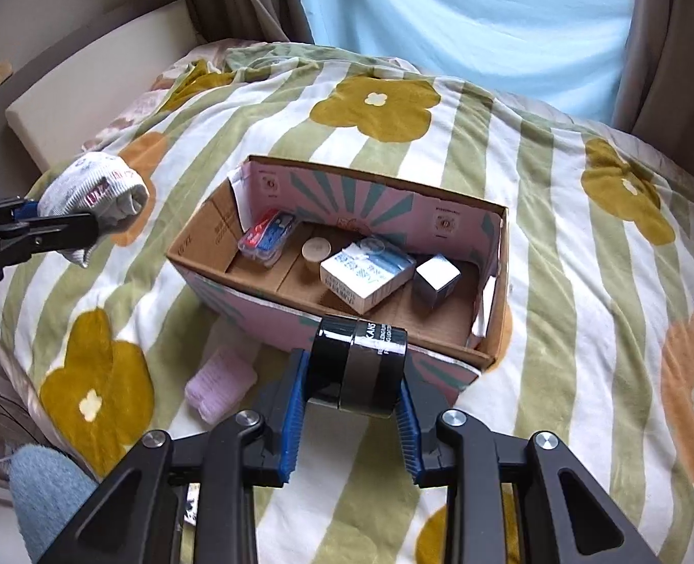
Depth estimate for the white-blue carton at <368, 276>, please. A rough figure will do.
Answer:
About 31 cm.
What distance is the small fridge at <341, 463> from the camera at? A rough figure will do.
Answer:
Not visible.
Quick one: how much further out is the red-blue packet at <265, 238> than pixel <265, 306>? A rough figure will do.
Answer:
About 13 cm.
